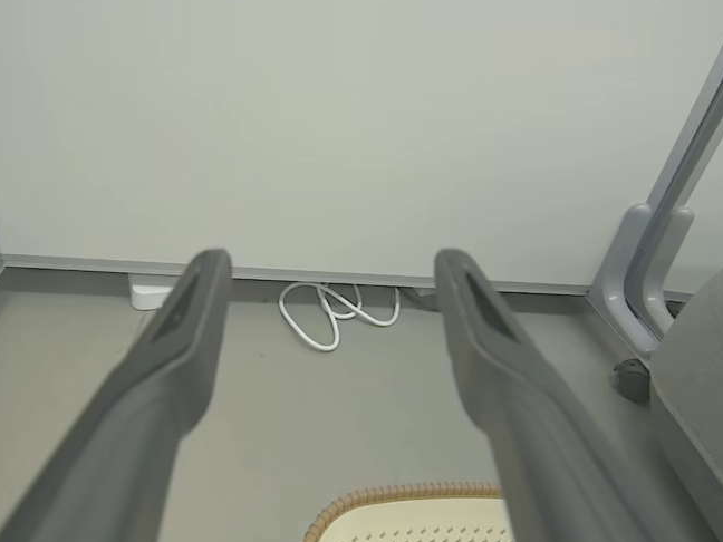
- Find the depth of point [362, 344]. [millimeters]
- 840 mm.
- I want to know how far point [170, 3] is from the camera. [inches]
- 23.0 in.
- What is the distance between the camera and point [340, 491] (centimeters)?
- 63.9 cm.
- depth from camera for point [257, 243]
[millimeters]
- 790 mm.
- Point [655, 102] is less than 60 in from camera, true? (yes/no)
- Yes.
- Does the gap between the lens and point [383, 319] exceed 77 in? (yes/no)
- No.
